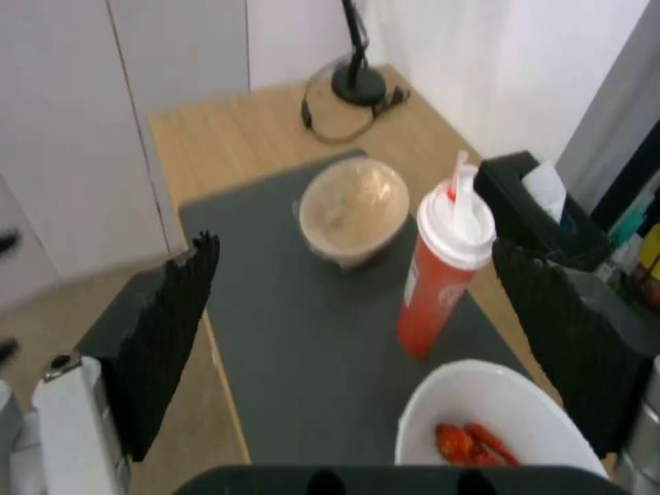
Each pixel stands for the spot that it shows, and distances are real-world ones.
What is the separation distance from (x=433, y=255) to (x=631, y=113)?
2.067 feet

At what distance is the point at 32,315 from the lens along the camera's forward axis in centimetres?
119.4

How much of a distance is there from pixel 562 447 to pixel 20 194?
1.437 metres

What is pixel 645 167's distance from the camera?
0.650 metres

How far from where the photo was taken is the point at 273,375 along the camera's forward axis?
45.0 cm

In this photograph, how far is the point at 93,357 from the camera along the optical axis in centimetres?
6.8

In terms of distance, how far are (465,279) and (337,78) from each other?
2.065ft

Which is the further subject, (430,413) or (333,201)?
(333,201)

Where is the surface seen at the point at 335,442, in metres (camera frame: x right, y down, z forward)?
(0.006, 0.182, 0.414)

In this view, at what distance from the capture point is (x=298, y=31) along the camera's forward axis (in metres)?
1.157

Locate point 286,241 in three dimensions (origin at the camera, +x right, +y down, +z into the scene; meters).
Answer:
(-0.077, -0.008, 0.575)

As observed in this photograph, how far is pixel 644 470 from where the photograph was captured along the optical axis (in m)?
0.073

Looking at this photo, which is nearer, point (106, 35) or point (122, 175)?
point (106, 35)

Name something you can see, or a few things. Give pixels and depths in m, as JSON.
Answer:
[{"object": "cup", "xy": [440, 284], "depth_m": 0.386}]

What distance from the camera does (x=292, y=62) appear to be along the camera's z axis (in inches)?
48.14

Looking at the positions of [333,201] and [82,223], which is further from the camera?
[82,223]

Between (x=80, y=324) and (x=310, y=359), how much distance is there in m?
1.147

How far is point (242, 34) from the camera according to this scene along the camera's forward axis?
1142 millimetres
